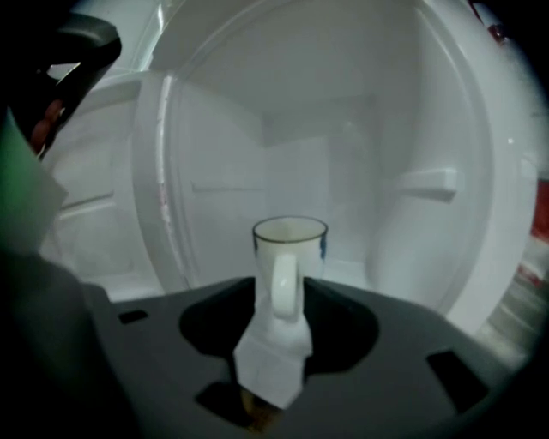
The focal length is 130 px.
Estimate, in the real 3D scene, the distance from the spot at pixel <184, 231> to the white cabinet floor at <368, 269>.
290 mm

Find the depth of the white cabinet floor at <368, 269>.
188 mm

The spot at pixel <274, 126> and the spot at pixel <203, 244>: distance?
237 mm

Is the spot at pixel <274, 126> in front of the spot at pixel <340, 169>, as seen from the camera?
No

